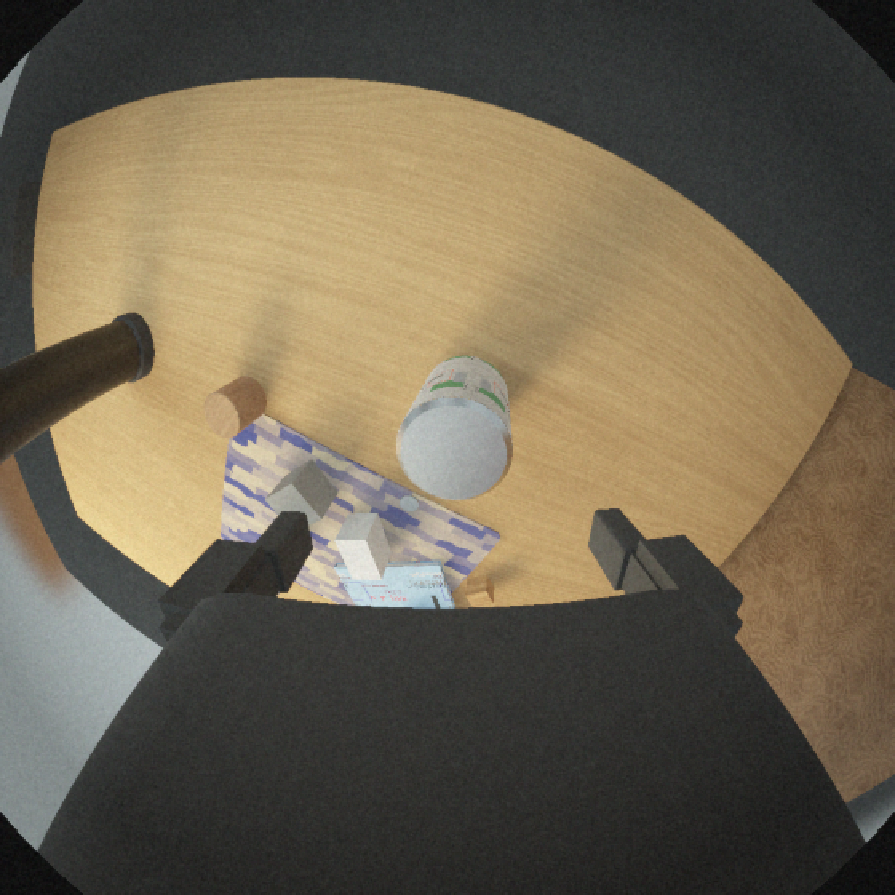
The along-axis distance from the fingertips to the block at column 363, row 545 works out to 0.216 meters.
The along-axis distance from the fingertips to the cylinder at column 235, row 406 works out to 0.196 meters.
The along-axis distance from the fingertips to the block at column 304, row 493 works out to 0.215 meters.
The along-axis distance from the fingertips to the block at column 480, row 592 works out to 0.239 meters.
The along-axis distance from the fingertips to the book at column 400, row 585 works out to 0.269 meters.
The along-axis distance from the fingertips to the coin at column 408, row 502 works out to 0.249 meters.
